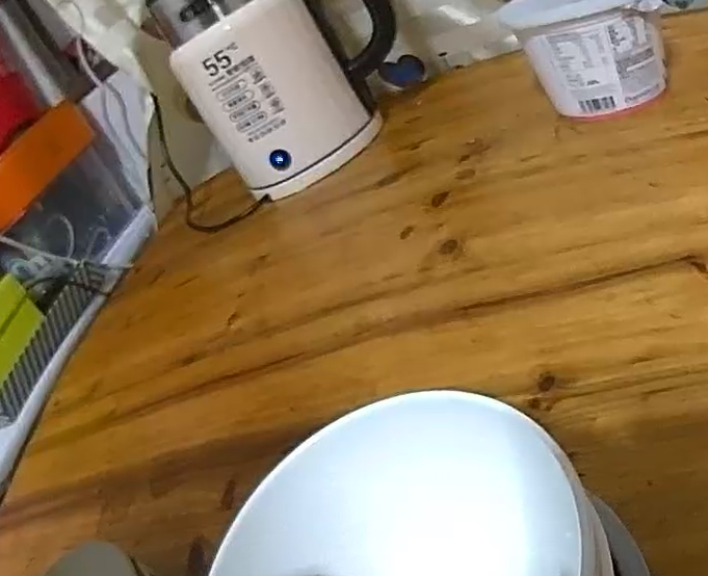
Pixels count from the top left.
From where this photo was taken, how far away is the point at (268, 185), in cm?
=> Roughly 60.3cm.
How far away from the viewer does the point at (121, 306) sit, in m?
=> Roughly 0.650m.
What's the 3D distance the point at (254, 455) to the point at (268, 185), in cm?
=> Roughly 32.8cm.
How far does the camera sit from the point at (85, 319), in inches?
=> Roughly 29.5in.
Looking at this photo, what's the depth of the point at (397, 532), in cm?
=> Roughly 17.7cm.
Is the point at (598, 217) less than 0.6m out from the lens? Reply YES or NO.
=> YES.
